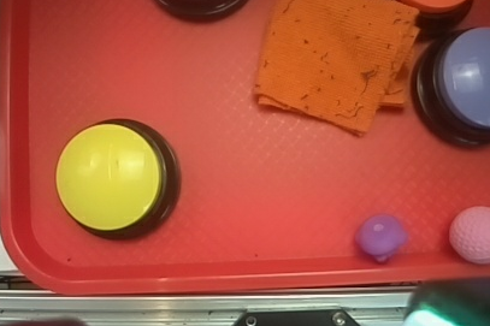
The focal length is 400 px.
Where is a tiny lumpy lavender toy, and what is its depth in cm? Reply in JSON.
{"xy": [383, 233], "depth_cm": 26.9}
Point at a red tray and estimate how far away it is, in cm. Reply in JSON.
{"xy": [13, 88], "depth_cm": 28.4}
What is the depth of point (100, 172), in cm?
25.8
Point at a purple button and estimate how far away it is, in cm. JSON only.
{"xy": [485, 78], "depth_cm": 26.4}
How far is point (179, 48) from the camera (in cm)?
29.4
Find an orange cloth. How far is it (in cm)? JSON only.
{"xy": [336, 47], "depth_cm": 27.3}
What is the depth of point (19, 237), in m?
0.281
